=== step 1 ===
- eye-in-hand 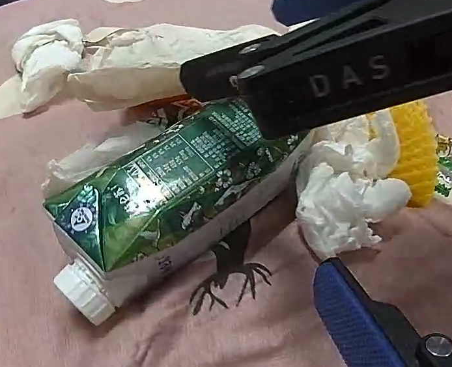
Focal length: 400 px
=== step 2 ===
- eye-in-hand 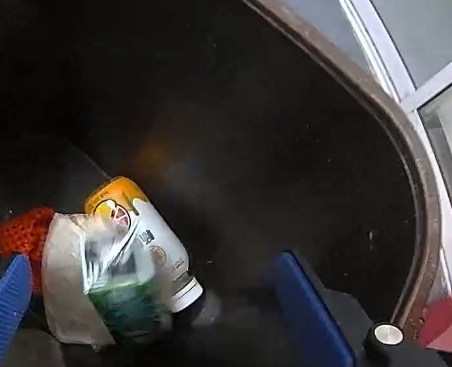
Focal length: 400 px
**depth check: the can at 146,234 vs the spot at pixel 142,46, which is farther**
That would be the can at 146,234.

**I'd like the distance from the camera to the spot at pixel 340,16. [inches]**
Depth: 46.3 inches.

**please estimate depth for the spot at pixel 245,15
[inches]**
Depth: 7.2 inches.

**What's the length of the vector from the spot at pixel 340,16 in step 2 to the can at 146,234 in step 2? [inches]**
About 43.0 inches, straight-line.

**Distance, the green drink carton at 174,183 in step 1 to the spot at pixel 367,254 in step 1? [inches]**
Approximately 4.1 inches.

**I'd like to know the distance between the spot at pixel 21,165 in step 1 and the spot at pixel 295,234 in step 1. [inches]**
Somewhere around 6.8 inches.

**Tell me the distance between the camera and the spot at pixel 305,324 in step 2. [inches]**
Depth: 3.6 inches.

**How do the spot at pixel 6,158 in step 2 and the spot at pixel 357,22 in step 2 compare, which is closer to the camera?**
The closer one is the spot at pixel 6,158 in step 2.

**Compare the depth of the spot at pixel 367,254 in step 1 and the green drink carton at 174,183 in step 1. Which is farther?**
The spot at pixel 367,254 in step 1 is farther.

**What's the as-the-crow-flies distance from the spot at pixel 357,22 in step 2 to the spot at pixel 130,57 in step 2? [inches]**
It's about 45.0 inches.

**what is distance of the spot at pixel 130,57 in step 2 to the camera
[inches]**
It's roughly 10.0 inches from the lens.

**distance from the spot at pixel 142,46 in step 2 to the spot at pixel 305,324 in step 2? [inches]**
Looks like 8.1 inches.

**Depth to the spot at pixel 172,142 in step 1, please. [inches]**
Approximately 6.7 inches.

